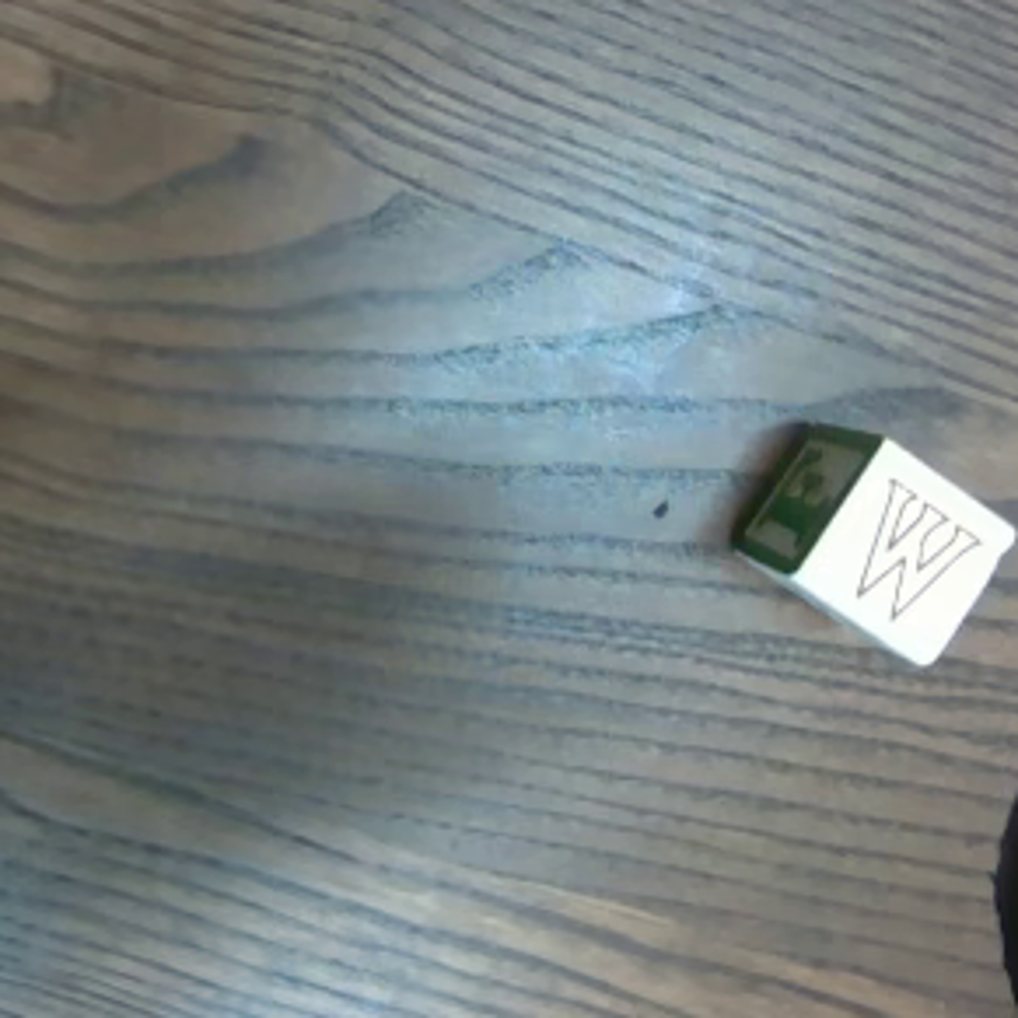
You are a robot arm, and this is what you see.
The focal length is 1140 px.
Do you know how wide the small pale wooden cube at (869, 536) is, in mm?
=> Roughly 40 mm.
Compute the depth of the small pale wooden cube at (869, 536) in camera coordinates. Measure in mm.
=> Around 195 mm.
